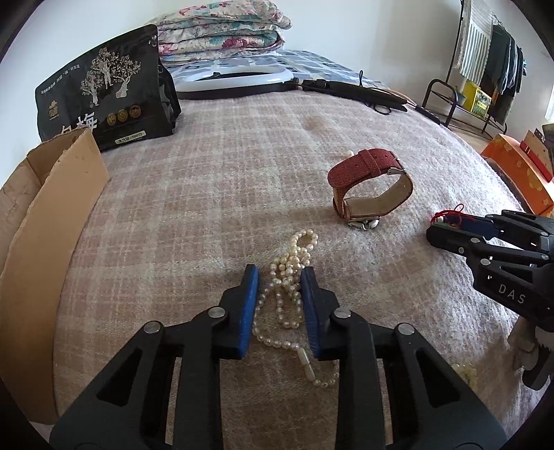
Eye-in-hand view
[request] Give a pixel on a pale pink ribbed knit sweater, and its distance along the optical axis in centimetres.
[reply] I can't see the pale pink ribbed knit sweater here.
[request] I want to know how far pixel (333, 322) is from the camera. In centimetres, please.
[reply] 7.2 cm
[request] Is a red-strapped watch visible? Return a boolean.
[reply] True
